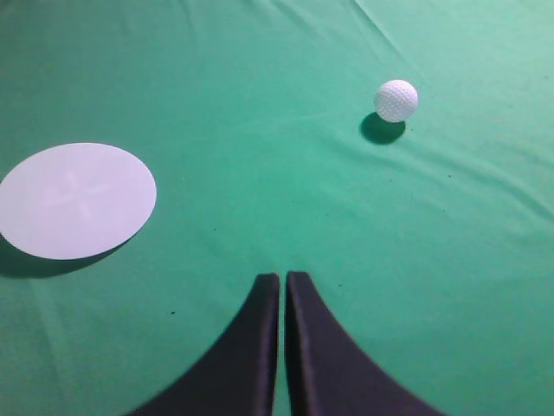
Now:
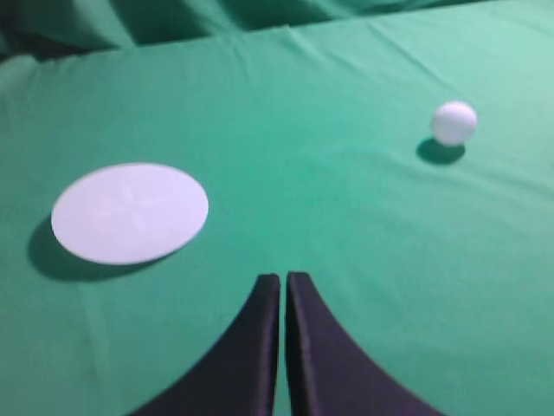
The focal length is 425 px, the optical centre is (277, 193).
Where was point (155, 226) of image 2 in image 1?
[103, 216]
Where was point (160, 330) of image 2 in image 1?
[115, 326]
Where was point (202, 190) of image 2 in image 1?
[149, 171]
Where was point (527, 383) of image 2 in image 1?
[437, 362]
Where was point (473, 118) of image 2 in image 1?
[414, 95]
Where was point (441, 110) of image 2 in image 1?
[385, 86]
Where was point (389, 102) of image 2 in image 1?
[338, 68]
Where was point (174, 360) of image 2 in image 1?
[130, 356]
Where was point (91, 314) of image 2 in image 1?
[45, 312]
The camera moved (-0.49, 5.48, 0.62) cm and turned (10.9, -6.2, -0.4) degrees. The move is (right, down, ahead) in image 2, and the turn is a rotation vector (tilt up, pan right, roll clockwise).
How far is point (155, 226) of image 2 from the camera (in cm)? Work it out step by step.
Same point in image 1: (103, 216)
Lens distortion: small
With the camera's turn undone = (103, 216) rotated by (-10.9, 6.2, 0.4) degrees = (150, 295)
Shift in y = 295 - 226 = 69 px
Pixels from centre = 295 - 193 = 102 px
Depth = (focal length * move down - pixels from centre * move ahead) / shift = (425 * 5.48 - 102 * 0.62) / 69 = (2329 - 63.24) / 69 = 2265.76 / 69 = 32.8 cm
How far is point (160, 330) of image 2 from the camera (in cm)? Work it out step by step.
Same point in image 1: (115, 326)
Lens distortion: small
With the camera's turn undone = (115, 326) rotated by (-10.9, 6.2, 0.4) degrees = (154, 414)
Shift in y = 414 - 330 = 84 px
Pixels from centre = 414 - 193 = 221 px
Depth = (focal length * move down - pixels from centre * move ahead) / shift = (425 * 5.48 - 221 * 0.62) / 84 = (2329 - 137.02) / 84 = 2191.98 / 84 = 26.1 cm
